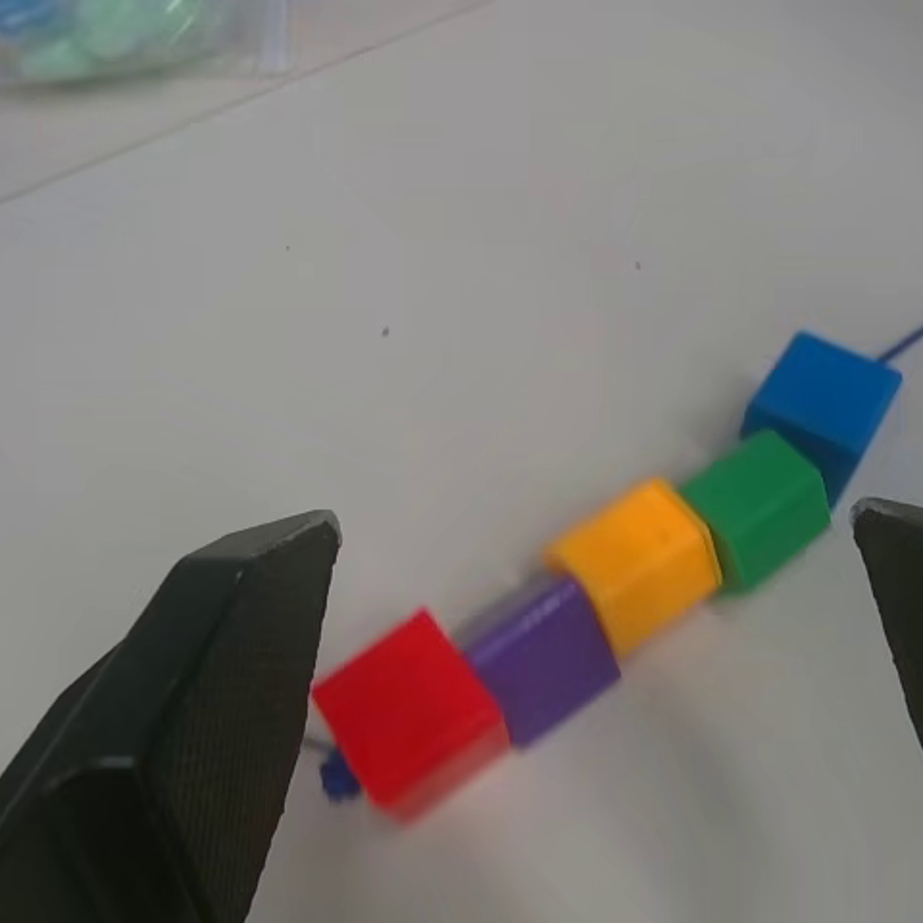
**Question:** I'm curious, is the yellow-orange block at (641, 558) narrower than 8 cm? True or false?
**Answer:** true

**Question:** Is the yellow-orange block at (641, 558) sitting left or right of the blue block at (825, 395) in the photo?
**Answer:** left

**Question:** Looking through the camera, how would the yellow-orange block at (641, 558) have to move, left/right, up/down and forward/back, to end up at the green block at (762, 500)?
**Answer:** 3.1 cm to the right / 1.3 cm up / 0.6 cm forward

